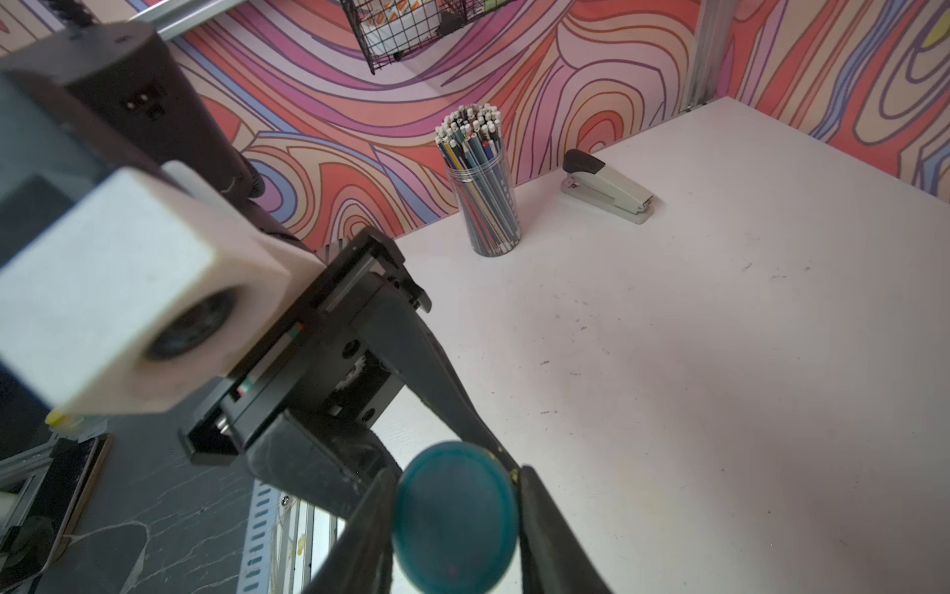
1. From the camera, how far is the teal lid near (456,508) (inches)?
3.3in
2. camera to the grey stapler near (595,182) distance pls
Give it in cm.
49.7cm
